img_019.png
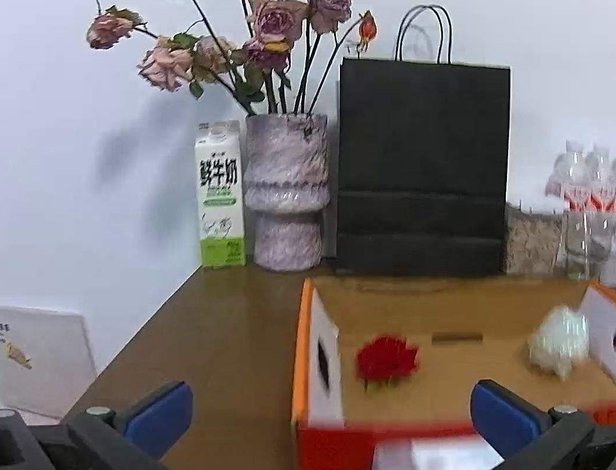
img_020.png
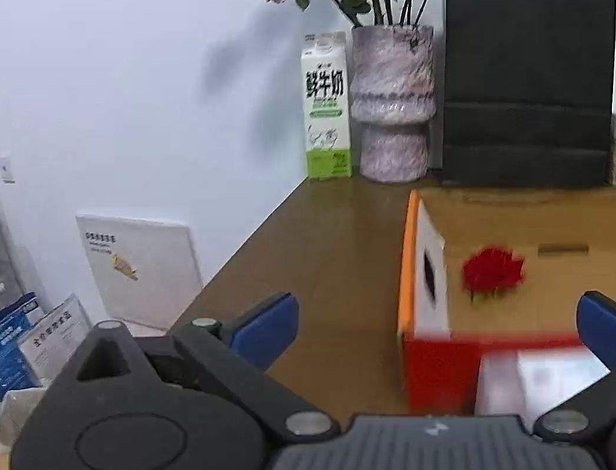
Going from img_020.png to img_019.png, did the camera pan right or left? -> right
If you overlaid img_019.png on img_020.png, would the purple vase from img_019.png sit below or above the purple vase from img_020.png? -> below
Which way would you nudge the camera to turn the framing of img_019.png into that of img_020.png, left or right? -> left
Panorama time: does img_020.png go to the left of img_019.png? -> yes
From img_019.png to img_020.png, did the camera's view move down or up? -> down
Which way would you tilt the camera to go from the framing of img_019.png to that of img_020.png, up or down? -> down
